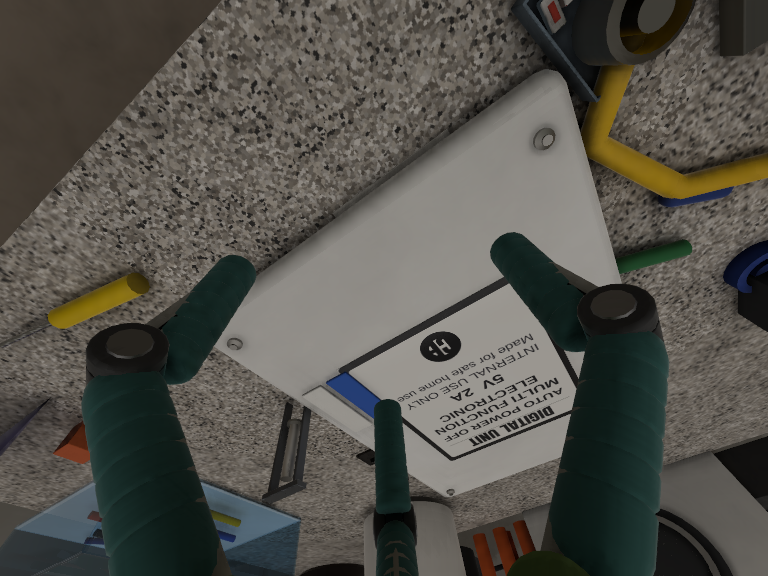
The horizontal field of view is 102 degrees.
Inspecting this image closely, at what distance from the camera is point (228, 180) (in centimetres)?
34.7

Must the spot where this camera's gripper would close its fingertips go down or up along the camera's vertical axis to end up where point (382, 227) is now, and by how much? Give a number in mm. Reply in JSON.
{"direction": "up", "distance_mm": 81}

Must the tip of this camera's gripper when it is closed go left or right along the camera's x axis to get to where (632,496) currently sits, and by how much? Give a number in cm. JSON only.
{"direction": "right", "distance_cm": 4.0}

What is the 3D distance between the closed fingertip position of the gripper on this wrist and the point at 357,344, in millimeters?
326

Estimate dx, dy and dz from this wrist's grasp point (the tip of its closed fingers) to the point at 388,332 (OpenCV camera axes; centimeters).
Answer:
(0.9, 4.9, 30.8)

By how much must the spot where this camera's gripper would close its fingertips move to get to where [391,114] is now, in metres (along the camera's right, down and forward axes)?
(0.010, -0.193, 0.193)

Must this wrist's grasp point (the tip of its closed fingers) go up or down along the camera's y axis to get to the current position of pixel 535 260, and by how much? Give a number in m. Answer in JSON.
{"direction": "up", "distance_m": 0.021}

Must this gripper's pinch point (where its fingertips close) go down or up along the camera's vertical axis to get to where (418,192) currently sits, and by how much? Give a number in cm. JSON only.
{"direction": "up", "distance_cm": 11.3}

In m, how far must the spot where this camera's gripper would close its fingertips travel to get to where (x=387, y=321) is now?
0.298

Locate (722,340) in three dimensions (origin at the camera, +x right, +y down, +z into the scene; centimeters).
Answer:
(62.7, 9.7, 57.6)

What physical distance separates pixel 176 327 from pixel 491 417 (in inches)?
23.91

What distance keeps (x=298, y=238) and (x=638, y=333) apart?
1.231 feet

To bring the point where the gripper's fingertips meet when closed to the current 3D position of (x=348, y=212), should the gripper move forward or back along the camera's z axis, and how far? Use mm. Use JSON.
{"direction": "forward", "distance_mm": 221}

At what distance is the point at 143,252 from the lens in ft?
1.274

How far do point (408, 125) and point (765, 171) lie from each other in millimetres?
417

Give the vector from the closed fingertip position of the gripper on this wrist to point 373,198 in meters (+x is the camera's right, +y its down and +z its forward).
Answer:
(-0.009, -0.110, 0.207)

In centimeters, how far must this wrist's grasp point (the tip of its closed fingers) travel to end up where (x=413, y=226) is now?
23.6

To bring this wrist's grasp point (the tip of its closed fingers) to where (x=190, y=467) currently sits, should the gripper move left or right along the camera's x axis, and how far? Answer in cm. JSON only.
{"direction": "left", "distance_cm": 3.4}

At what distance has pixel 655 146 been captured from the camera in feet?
1.190

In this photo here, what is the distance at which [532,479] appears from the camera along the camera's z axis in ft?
2.808
